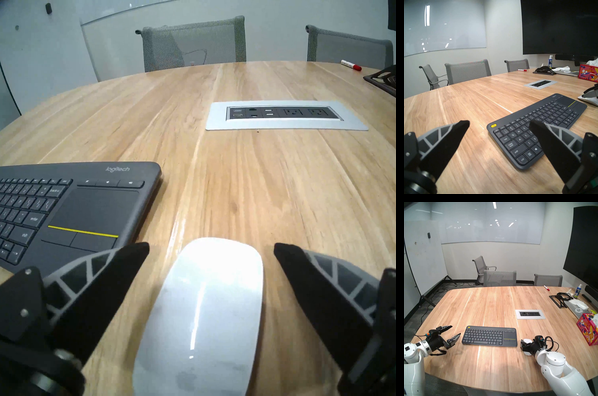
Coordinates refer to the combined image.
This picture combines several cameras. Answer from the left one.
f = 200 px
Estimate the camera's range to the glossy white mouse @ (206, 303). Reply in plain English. Estimated at 10.6 cm.
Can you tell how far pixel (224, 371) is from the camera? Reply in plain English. It's roughly 8.0 cm from the lens.
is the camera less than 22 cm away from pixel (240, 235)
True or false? True.
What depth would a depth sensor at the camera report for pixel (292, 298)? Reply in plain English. The depth is 11.2 cm.
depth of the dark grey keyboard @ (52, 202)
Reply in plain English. Roughly 18.0 cm from the viewpoint.
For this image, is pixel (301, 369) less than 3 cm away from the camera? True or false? False.
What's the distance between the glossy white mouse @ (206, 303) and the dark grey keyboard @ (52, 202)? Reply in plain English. Just about 17.4 cm.
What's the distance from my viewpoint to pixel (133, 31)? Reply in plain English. Depth: 202.6 cm.
